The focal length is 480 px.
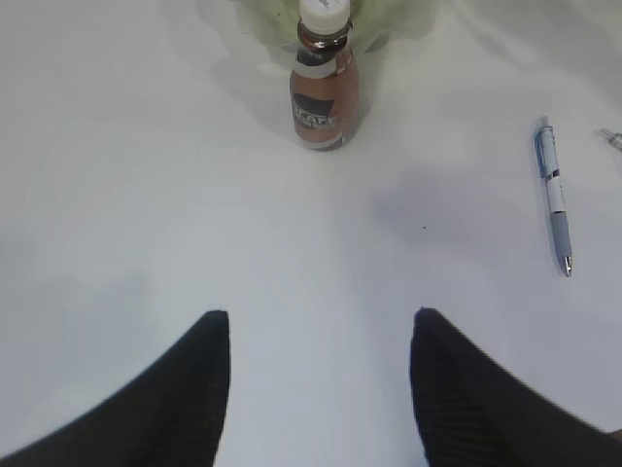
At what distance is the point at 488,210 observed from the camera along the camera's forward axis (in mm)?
426

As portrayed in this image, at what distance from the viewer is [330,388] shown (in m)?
0.383

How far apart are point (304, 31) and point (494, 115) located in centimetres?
22.6

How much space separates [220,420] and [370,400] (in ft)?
0.972

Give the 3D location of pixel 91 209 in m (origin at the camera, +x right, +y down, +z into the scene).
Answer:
(-0.199, -0.008, 0.436)

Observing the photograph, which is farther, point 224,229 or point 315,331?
point 224,229

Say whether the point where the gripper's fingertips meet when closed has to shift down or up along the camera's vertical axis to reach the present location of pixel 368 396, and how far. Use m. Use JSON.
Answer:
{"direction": "down", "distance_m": 0.109}

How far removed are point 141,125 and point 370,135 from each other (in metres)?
0.220

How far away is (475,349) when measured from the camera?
99mm

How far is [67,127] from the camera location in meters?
0.463

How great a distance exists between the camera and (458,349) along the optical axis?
0.096 metres

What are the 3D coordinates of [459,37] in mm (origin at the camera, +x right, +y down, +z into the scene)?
(148, -182, 485)

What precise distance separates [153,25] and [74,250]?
0.243 meters

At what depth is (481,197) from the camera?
1.412 feet

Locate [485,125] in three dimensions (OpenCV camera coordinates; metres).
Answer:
(0.164, -0.087, 0.453)

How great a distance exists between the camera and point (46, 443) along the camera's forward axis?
2.59 inches

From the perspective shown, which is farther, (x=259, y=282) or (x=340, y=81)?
(x=259, y=282)

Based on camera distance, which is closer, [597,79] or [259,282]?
[259,282]

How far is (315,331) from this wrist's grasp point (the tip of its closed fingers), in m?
0.283

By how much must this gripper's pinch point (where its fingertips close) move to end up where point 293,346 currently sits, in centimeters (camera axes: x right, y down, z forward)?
(-1.8, 7.4, 27.3)

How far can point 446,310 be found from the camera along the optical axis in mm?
400

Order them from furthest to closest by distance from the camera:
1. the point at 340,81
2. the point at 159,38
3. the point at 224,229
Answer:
the point at 159,38, the point at 224,229, the point at 340,81

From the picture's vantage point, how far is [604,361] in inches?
15.12

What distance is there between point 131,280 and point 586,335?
0.381 meters

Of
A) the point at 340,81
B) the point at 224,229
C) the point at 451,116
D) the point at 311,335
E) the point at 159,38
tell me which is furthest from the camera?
the point at 159,38

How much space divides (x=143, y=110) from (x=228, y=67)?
0.094 m

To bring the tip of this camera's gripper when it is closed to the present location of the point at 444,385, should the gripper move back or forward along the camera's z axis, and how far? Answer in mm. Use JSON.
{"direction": "back", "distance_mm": 25}
